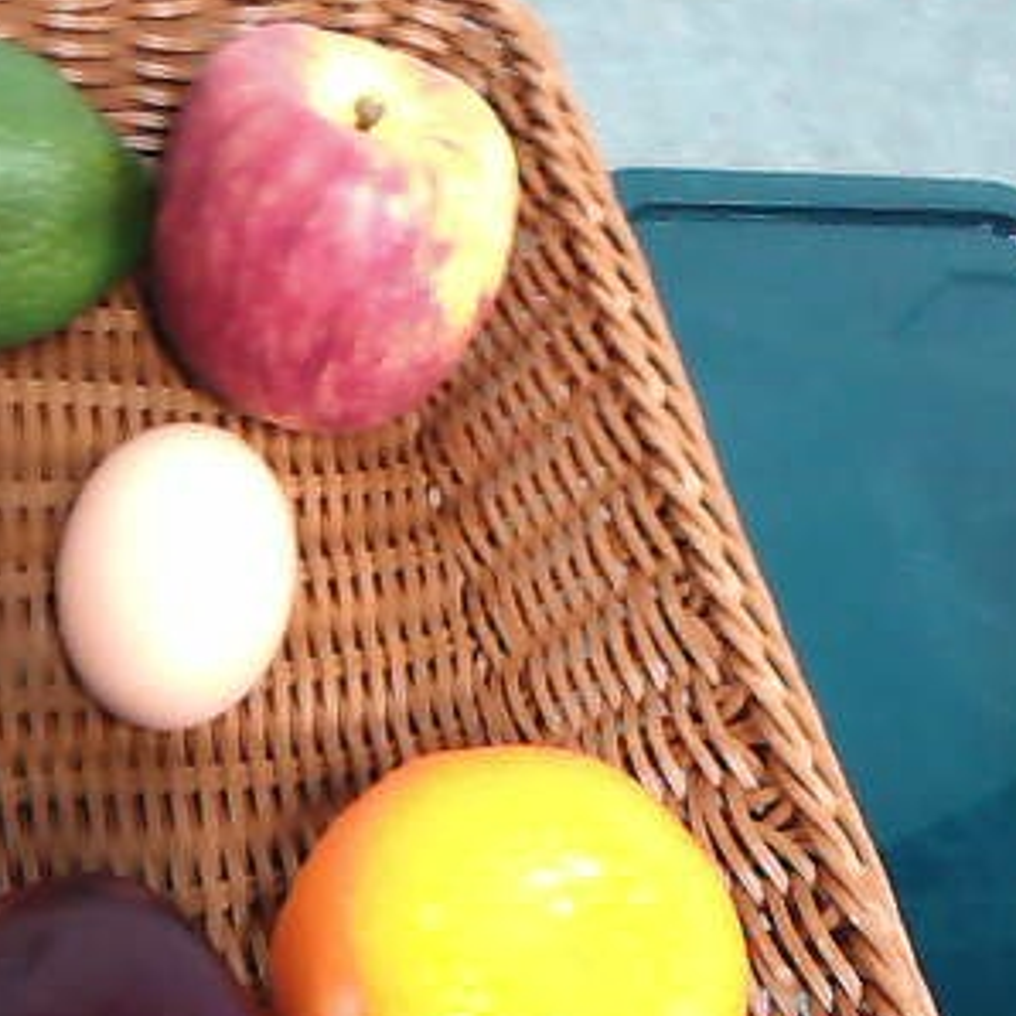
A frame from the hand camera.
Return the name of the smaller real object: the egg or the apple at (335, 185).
The egg
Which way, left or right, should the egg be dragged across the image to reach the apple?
Right
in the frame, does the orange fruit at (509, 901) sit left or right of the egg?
Right
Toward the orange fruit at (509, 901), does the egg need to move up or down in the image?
Down
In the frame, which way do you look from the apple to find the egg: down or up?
Down
